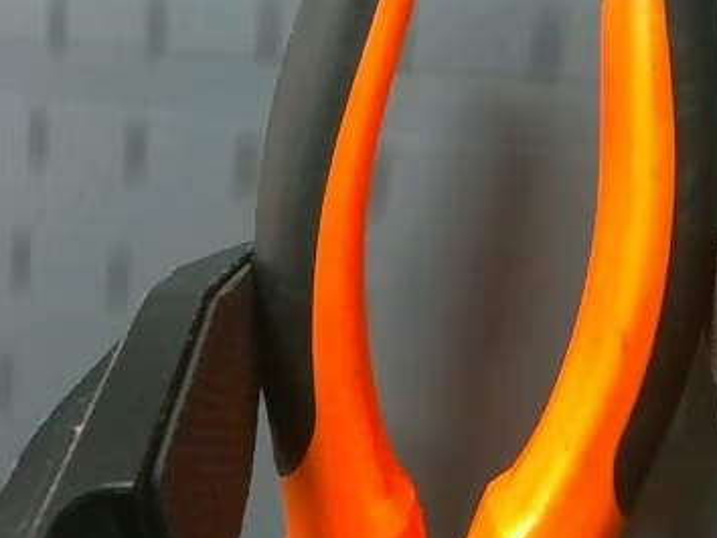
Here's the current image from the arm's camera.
Input: Along the optical axis, what's the offset from the point at x=649, y=419 to the point at x=553, y=245? Roughly is fine. Tell me briefly.
Output: Looks like 35 millimetres.
Input: As seen in the photo, which lies farther from the camera: the point at x=420, y=253 or the point at x=203, y=278? Answer in a sentence.
Output: That's the point at x=420, y=253.
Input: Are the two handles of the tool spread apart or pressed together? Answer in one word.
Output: Apart
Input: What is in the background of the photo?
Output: A grey panel with rows of darker slots is in the background.
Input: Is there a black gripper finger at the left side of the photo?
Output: Yes, there is.
Input: What's the z-distance of the pliers located at x=630, y=193 from the camera? Roughly is fine. Tell me briefly.
Output: 82 millimetres from the camera.
